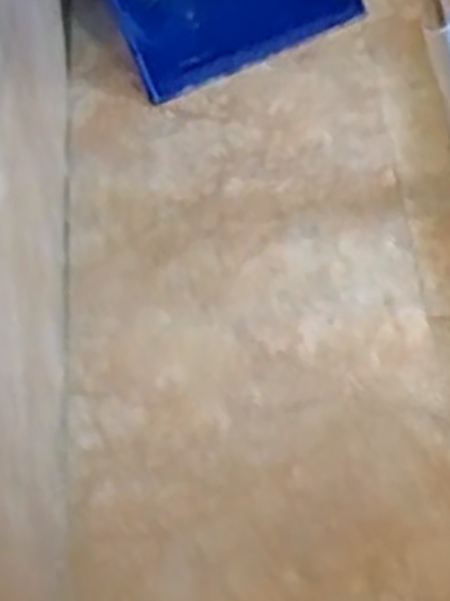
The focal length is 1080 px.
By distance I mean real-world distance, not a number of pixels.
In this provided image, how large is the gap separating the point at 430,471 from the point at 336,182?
29.2cm

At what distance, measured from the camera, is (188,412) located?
833 millimetres

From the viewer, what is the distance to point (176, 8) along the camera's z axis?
1091mm

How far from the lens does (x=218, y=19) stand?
109.0 cm

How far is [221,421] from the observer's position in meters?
0.832

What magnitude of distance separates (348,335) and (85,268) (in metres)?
0.234

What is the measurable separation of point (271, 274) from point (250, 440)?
0.516 feet

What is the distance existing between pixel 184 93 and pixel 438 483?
457mm

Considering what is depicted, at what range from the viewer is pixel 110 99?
3.370 ft

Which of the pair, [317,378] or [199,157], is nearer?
[317,378]

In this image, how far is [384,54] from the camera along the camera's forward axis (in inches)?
42.13

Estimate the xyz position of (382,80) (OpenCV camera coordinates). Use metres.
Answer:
(0.153, -0.212, 1.042)

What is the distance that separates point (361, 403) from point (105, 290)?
236mm

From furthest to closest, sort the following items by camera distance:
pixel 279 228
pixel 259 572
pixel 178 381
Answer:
pixel 279 228 > pixel 178 381 > pixel 259 572

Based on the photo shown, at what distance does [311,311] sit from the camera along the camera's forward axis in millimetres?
889

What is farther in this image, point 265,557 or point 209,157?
point 209,157

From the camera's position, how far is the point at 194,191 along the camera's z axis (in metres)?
0.968

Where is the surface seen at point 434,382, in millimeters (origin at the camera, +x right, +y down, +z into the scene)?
(167, 66, 849)

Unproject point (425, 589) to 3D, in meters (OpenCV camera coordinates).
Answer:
(0.141, 0.204, 0.741)

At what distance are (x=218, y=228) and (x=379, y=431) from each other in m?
0.237

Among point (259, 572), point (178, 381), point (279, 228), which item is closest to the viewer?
point (259, 572)

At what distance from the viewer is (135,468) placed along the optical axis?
805mm

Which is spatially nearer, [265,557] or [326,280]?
[265,557]
